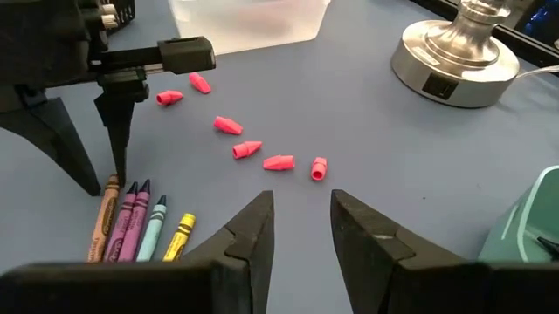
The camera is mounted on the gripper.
Input: Please verify whether the lens is less than 60 centimetres from the point at x=296, y=28. True or false?
Output: true
Input: Tell me the distance from the viewpoint to the point at x=413, y=119. Use a full sentence.
Output: Seen from the camera, the point at x=413, y=119 lies at a depth of 28.4 centimetres.
Input: Depth to the point at x=252, y=166, please. Use a full sentence.
Output: The estimated depth of the point at x=252, y=166 from the camera is 23.4 centimetres.
Input: Which is nearer to the camera, would you say: the point at x=82, y=21 or the point at x=474, y=56? Use a full sentence.
Output: Between the point at x=82, y=21 and the point at x=474, y=56, the lens is nearest to the point at x=82, y=21.
Input: distance the point at x=82, y=21 and the point at x=474, y=56
Use a full sentence.
Output: Taking depth into account, the point at x=82, y=21 and the point at x=474, y=56 are 33.6 centimetres apart.
Input: Ranking the point at x=201, y=24 and the point at x=534, y=17 by distance from the camera, which comes out farther? Use a full sentence.
Output: Given the point at x=201, y=24 and the point at x=534, y=17, the farther one from the lens is the point at x=534, y=17.
